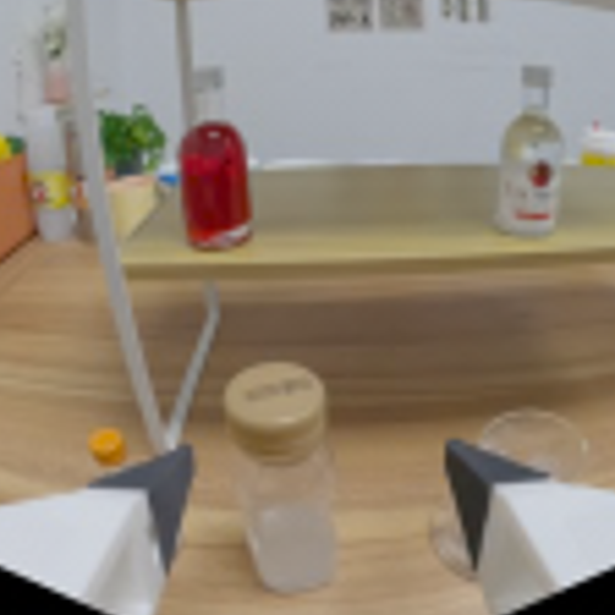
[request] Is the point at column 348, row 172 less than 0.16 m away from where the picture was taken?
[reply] no
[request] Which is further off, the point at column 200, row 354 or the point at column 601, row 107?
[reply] the point at column 601, row 107
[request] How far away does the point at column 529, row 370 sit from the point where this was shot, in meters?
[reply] 0.40 m
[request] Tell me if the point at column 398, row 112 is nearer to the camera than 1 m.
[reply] no
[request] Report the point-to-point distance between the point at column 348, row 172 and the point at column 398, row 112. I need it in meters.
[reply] 1.73 m
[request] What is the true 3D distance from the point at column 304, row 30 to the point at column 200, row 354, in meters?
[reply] 1.77 m
